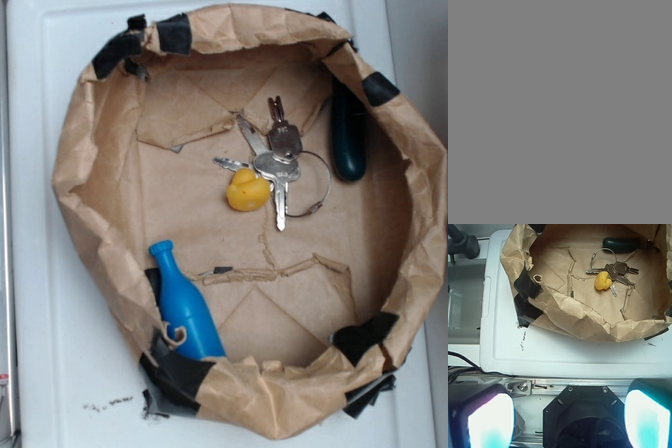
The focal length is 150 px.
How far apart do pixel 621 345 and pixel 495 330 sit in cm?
23.6

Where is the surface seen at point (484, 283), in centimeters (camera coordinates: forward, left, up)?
(29.8, 14.8, 10.3)

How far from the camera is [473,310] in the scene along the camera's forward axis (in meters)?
0.301

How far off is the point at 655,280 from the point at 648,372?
0.567 ft

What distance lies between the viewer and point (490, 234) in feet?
1.039

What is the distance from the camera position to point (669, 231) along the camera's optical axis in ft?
0.653

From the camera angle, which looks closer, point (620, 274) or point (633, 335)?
point (633, 335)

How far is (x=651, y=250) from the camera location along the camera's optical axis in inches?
11.10

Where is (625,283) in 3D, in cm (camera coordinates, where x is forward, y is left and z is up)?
(28.9, -12.5, 10.2)

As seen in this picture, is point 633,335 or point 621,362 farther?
point 621,362

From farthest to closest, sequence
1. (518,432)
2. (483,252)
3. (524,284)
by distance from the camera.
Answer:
(483,252), (518,432), (524,284)

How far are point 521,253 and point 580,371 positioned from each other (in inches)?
8.29

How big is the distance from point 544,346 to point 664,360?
0.224m

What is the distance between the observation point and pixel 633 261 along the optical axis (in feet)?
0.956

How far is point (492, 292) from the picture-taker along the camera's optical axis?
29.5cm

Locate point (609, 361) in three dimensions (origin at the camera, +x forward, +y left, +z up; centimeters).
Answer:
(27.6, -8.9, -4.7)

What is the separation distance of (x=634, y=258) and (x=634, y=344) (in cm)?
16.9

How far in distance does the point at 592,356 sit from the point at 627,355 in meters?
0.065

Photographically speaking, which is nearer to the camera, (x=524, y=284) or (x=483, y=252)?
(x=524, y=284)

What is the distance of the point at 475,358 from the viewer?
0.291 metres

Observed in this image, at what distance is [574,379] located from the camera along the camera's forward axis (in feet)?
0.909

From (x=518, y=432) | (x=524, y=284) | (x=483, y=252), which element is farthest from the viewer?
(x=483, y=252)

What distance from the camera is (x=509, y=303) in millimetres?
294
